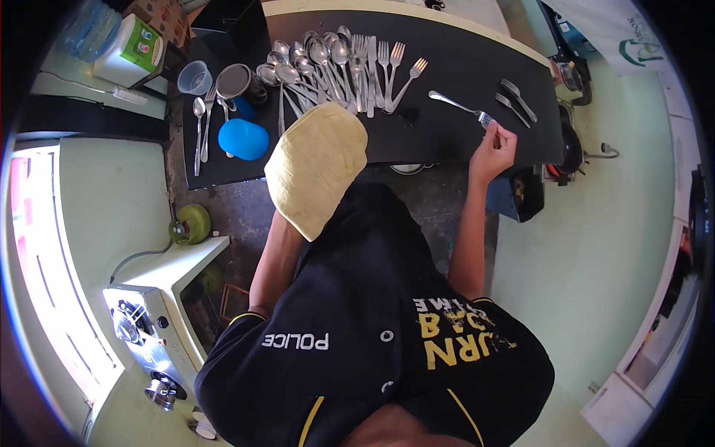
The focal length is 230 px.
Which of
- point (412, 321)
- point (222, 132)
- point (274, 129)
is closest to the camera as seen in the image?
point (412, 321)

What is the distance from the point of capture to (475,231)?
417 millimetres

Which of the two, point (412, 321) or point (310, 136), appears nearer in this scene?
point (412, 321)

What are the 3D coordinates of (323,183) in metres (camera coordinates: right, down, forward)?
(-0.056, -0.064, 0.370)

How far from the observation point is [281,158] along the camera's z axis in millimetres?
321

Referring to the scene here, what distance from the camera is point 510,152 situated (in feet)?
1.191

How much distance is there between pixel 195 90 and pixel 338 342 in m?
0.524

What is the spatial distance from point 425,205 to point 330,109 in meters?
1.405

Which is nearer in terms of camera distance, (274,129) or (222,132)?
(222,132)

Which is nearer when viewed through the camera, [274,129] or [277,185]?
[277,185]

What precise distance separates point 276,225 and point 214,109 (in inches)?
11.35

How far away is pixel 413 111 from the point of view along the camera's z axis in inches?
18.68

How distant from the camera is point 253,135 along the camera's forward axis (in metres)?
0.360

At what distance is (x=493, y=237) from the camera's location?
1.833m

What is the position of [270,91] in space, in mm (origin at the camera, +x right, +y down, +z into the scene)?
(-174, -260, 376)

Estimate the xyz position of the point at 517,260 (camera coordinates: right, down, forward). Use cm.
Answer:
(132.4, 31.8, 155.9)

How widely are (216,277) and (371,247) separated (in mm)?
1520

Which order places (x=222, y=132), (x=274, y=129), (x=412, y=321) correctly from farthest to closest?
(x=274, y=129)
(x=222, y=132)
(x=412, y=321)

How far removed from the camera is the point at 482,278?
41.5 centimetres

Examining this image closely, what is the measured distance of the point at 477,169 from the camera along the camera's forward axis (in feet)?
1.320

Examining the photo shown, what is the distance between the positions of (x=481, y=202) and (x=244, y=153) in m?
0.465

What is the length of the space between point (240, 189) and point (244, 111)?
121.7cm

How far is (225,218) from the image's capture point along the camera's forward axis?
1395 mm
